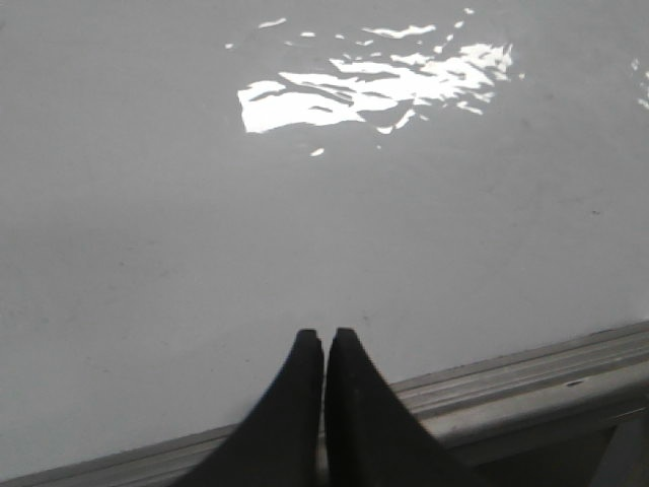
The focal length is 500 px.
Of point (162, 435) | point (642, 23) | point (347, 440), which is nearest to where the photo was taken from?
point (347, 440)

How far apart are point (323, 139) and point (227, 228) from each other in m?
0.044

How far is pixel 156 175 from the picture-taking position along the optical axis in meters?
0.162

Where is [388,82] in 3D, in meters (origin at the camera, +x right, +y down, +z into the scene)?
(0.022, -0.049, 0.176)

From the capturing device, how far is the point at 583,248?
0.560ft

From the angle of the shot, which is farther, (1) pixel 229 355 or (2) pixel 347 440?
(1) pixel 229 355

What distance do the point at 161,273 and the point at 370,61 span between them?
0.101 meters

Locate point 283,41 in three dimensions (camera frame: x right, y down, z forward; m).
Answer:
(-0.015, -0.064, 0.175)

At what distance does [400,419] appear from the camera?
78mm

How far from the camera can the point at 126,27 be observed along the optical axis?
0.170m

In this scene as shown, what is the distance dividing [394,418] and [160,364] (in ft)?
0.309

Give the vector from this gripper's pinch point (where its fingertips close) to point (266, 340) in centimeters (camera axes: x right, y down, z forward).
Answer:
(-1.8, 0.3, 3.8)

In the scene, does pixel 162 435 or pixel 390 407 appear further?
pixel 162 435

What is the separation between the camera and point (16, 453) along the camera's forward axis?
0.140 meters

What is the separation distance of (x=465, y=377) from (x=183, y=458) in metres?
0.084

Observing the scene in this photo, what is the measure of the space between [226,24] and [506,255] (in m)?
0.124

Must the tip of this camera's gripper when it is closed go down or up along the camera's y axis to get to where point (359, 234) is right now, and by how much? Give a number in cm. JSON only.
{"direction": "up", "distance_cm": 2.9}

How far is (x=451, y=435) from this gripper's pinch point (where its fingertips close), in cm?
4.9

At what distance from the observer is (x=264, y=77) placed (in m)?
0.172

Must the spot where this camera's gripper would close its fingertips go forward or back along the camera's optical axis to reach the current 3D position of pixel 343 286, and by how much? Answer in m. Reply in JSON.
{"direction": "forward", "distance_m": 0.044}

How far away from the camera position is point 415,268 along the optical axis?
0.164m

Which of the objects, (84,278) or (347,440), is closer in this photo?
(347,440)

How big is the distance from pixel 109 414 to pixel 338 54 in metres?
0.136

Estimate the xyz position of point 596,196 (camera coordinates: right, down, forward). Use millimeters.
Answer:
(94, -9, 175)

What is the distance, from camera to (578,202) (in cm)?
17.4

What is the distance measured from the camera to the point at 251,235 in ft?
0.529

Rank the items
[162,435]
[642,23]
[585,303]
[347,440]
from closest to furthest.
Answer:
[347,440] < [162,435] < [585,303] < [642,23]
